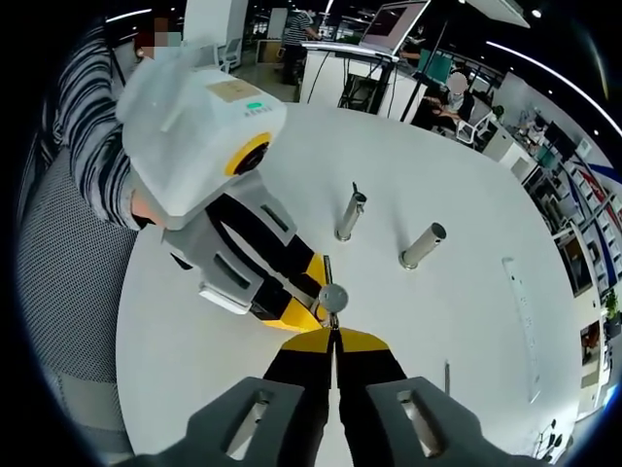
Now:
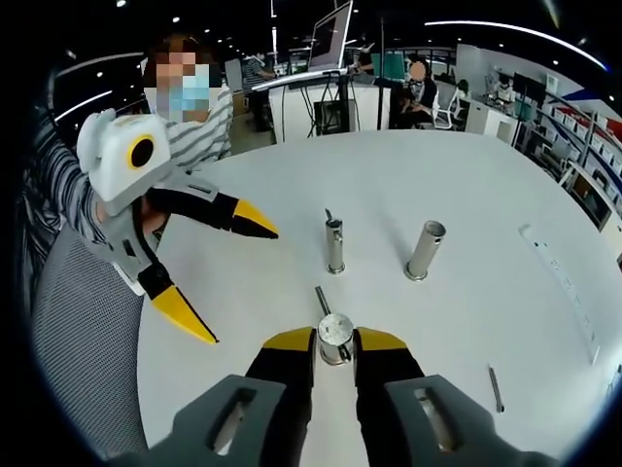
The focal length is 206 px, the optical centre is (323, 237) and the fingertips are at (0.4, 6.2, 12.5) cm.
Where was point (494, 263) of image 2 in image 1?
[474, 279]
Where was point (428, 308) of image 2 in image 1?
[409, 297]
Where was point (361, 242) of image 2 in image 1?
[369, 220]
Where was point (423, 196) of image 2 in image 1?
[432, 197]
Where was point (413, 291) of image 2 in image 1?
[401, 278]
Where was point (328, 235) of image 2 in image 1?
[350, 206]
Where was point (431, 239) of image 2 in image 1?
[432, 238]
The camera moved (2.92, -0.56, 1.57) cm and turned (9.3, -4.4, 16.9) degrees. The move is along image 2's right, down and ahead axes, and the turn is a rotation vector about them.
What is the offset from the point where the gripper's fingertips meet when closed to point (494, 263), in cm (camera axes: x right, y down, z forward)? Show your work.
Match in image 1: (474, 279)
Lens distortion: too large to triangulate
Estimated depth ≈ 19.1 cm
Right of the camera ≈ 21.5 cm
Down from the camera ≈ 3.2 cm
Offset = (right, down, depth) − fingertips = (21.5, 3.2, 19.1) − (0.4, 6.2, 12.5) = (21.1, -3.0, 6.6) cm
Between the fingers? no
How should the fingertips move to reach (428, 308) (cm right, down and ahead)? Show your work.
Match in image 1: (409, 297)
Lens distortion: too large to triangulate
Estimated depth ≈ 16.9 cm
Right of the camera ≈ 9.9 cm
Down from the camera ≈ 6.8 cm
Offset = (right, down, depth) − fingertips = (9.9, 6.8, 16.9) − (0.4, 6.2, 12.5) = (9.5, 0.6, 4.4) cm
Between the fingers? no
